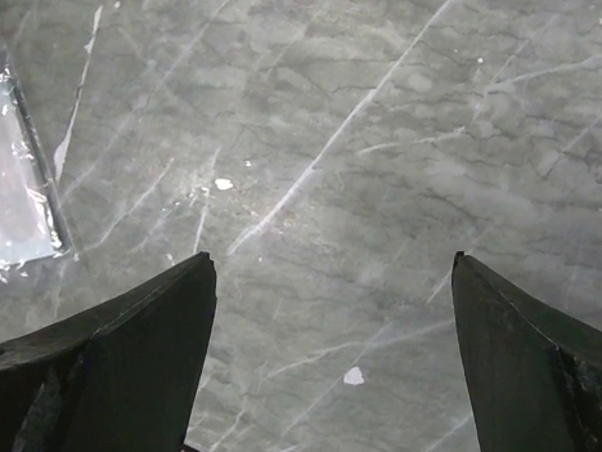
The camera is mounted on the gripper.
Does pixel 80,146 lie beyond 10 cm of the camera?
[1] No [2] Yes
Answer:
2
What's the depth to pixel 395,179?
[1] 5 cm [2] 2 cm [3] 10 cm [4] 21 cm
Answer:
4
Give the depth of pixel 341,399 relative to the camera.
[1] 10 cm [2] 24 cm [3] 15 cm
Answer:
2
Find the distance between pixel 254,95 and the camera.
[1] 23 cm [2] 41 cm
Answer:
1
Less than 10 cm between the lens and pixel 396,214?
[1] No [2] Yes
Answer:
1
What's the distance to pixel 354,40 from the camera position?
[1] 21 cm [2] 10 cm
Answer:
1
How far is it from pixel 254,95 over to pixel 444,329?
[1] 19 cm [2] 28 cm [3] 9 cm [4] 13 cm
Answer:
4
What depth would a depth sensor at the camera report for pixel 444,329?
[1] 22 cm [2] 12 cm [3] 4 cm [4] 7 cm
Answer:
1
